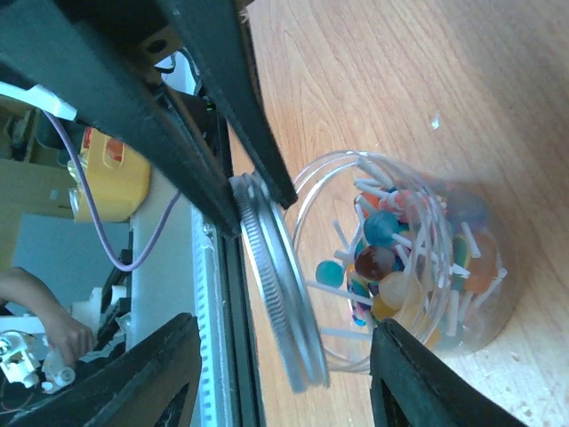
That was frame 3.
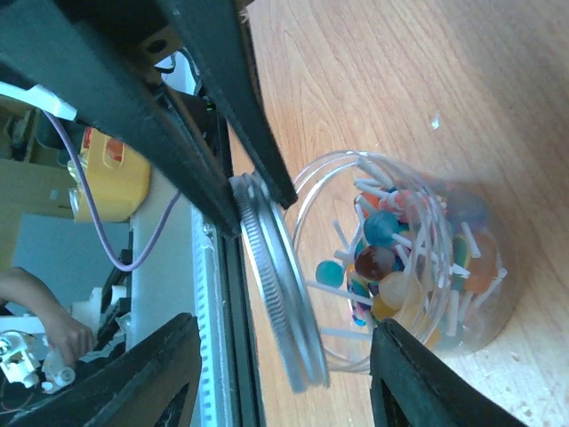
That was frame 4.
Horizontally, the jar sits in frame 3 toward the right.
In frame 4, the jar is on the right.
